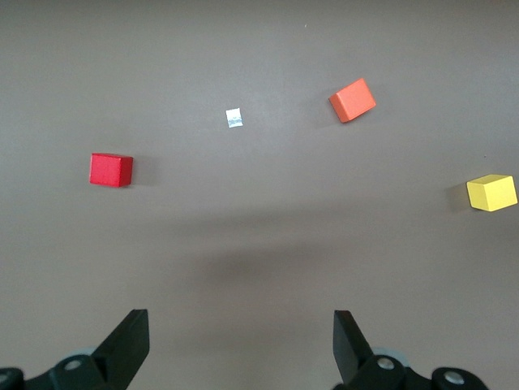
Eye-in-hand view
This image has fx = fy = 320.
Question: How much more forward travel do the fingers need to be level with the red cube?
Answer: 358 mm

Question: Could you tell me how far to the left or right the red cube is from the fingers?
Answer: 238 mm left

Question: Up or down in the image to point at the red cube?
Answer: up

